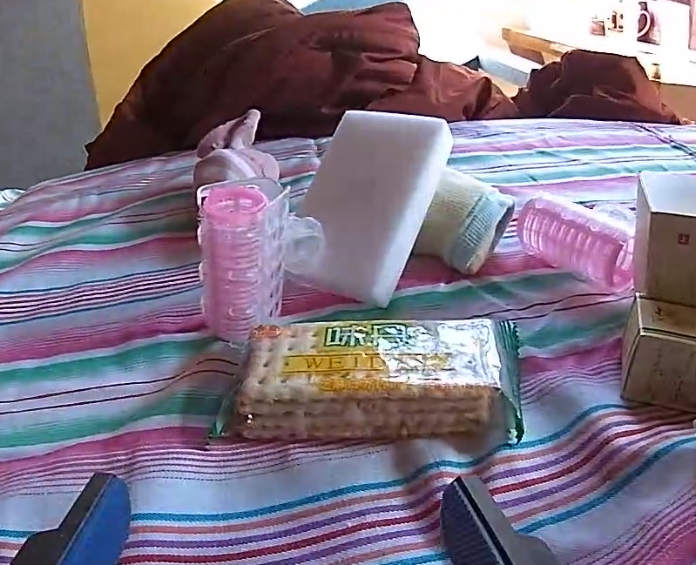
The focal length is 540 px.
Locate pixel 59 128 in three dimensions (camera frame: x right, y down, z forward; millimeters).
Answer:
(-551, -317, 912)

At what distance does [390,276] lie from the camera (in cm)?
23.7

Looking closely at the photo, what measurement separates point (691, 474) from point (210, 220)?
0.615 feet

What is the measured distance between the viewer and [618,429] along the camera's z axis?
0.15m

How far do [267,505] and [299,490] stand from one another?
11mm

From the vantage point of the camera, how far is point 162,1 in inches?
34.19

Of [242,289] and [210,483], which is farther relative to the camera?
[242,289]

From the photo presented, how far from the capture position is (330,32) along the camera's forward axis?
42.0cm

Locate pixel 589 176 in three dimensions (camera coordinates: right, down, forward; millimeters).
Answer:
(184, -83, 374)

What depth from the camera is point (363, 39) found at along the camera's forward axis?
1.426 ft

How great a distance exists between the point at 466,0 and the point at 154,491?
3.458ft

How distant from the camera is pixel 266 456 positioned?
0.544 feet

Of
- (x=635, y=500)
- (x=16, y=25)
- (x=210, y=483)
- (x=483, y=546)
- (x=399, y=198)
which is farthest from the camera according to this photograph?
(x=16, y=25)

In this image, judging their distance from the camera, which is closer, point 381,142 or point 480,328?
point 480,328

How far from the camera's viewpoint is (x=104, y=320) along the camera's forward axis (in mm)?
245

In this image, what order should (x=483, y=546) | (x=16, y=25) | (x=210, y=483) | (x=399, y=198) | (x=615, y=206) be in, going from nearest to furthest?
(x=483, y=546) < (x=210, y=483) < (x=399, y=198) < (x=615, y=206) < (x=16, y=25)

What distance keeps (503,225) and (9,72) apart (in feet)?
3.41

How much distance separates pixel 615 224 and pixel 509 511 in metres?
0.15

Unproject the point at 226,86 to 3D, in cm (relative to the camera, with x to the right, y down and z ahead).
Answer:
(-9.9, -17.0, 43.2)

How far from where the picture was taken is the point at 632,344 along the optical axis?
17.0cm

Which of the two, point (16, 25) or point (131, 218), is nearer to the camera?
point (131, 218)

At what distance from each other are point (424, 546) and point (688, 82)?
100.3 centimetres

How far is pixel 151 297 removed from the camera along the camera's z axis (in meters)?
0.26
